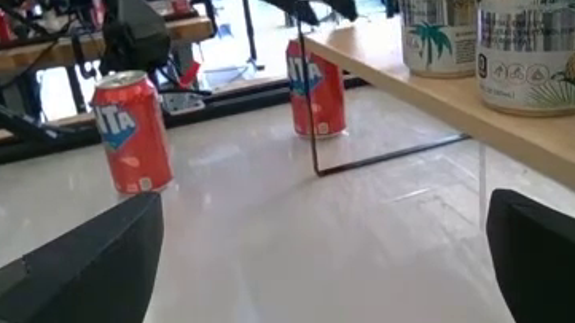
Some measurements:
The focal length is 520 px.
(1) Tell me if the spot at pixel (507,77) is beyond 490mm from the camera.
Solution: no
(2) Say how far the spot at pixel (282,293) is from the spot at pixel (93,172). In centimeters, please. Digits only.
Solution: 39.4
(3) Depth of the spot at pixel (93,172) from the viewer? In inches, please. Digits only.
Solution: 27.3
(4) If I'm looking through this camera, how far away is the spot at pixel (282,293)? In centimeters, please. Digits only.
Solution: 40.6
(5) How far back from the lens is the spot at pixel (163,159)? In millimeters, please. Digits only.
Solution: 576
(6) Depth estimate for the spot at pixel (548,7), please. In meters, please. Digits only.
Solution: 0.219
